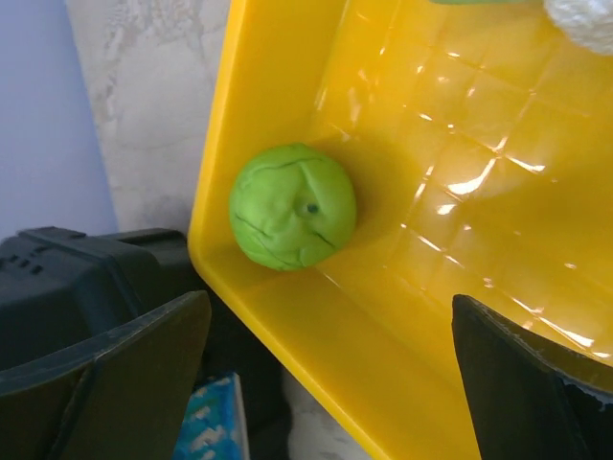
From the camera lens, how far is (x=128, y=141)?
0.426 metres

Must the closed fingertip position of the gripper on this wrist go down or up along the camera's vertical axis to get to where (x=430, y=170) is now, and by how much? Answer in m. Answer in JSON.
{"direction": "up", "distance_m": 0.054}

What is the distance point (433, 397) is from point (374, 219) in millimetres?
97

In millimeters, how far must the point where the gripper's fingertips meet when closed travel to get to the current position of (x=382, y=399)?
80

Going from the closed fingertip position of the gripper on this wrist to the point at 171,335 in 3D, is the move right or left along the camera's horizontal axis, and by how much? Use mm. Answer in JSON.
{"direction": "left", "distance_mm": 46}

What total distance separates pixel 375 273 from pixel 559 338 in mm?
98

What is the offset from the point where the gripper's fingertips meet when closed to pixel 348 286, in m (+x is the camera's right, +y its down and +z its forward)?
(0.017, 0.009, 0.102)

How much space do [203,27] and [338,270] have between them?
8.01 inches

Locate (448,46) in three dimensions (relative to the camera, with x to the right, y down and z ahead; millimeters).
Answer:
(64, -82, 179)

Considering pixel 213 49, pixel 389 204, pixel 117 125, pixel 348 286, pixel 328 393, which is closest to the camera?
pixel 328 393

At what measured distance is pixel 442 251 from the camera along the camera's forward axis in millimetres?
202

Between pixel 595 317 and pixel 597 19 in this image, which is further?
pixel 595 317

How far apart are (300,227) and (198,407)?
0.114m

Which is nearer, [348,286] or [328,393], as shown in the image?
[328,393]

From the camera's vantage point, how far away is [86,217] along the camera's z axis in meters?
0.501

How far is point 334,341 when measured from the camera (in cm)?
22.0

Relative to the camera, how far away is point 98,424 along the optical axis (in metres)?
0.086

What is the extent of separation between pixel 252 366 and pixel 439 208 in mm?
161

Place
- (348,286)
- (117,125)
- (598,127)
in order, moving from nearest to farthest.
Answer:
(598,127), (348,286), (117,125)

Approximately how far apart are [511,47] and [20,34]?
497mm

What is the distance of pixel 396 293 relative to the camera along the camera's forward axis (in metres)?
0.227

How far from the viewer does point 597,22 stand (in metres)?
0.099

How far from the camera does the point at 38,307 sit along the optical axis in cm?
20.6

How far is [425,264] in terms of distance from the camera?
0.689 feet

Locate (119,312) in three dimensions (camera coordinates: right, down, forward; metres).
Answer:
(-0.091, 0.040, 0.211)

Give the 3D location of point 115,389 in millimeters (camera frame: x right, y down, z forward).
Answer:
(-40, 34, 91)

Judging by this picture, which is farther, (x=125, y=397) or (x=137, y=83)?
(x=137, y=83)
